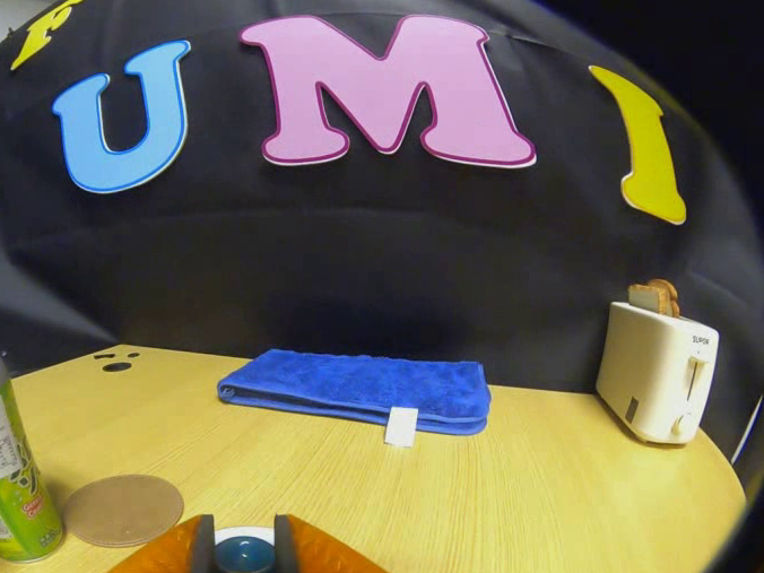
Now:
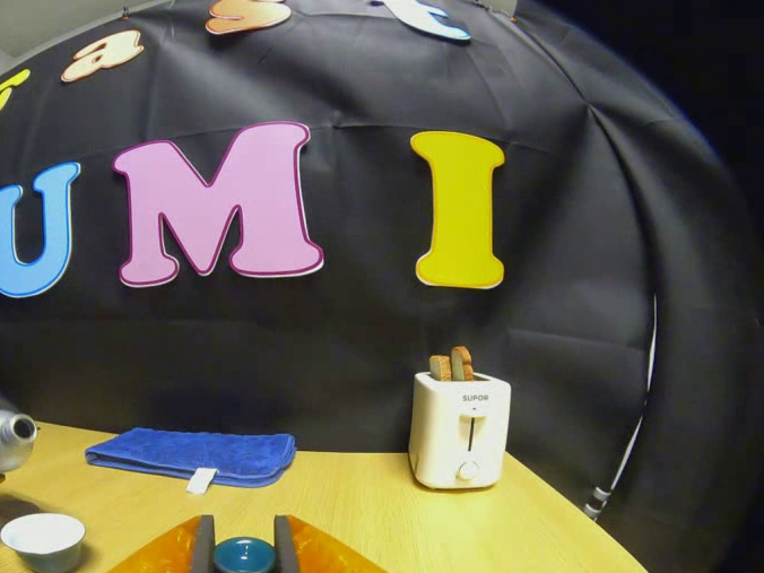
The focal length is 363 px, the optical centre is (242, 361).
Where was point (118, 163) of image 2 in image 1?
[245, 35]
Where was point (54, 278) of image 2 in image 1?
[164, 162]
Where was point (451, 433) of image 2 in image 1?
[679, 377]
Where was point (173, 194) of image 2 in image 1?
[333, 64]
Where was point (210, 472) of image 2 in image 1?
[411, 414]
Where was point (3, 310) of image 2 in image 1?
[91, 213]
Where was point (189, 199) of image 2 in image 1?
[356, 70]
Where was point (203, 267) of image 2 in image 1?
[386, 144]
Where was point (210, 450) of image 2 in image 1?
[393, 381]
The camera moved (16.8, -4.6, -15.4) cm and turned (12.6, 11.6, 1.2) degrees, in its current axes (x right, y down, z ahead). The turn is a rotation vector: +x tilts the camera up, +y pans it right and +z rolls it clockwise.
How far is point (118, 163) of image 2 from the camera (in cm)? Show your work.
Same point in image 1: (245, 35)
Lens distortion: too large to triangulate
Depth by eye ≈ 61.4 cm
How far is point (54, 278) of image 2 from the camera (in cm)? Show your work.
Same point in image 1: (164, 162)
Lens distortion: too large to triangulate
Depth by eye ≈ 71.6 cm
